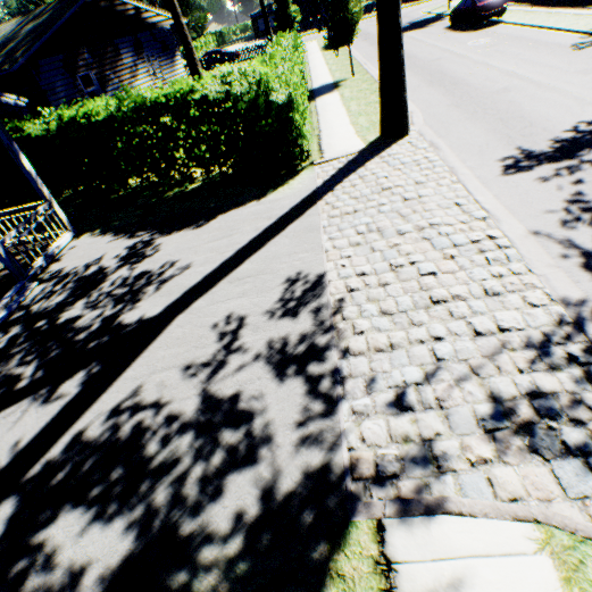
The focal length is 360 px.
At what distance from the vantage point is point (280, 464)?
13.8 ft

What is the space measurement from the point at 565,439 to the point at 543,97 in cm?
1196

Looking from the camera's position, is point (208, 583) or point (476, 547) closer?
point (476, 547)

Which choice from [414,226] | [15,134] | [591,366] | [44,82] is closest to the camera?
[591,366]

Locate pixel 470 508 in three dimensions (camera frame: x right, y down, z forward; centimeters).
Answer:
(163, 199, 337)

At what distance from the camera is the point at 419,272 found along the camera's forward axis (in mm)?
6234

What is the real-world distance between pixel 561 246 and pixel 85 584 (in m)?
7.90

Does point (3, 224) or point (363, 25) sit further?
point (363, 25)

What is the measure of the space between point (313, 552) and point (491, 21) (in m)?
31.5

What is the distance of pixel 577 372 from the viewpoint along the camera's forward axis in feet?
14.0

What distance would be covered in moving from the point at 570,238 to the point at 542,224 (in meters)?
0.58

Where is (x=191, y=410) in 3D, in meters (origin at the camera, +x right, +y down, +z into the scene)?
(-1.48, 1.63, 5.09)

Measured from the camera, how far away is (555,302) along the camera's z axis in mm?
5139

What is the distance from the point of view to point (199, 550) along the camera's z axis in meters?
3.68

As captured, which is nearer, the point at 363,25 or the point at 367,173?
the point at 367,173

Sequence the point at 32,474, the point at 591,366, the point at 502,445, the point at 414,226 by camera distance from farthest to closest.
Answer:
the point at 414,226, the point at 32,474, the point at 591,366, the point at 502,445

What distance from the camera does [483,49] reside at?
61.0 ft

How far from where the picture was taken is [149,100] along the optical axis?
34.0 ft

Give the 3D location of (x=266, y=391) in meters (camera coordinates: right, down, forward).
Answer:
(-0.42, 1.35, 5.06)

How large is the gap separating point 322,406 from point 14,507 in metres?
4.11

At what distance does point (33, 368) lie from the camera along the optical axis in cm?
661

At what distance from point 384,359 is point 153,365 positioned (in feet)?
12.2

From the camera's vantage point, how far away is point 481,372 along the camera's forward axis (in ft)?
14.8
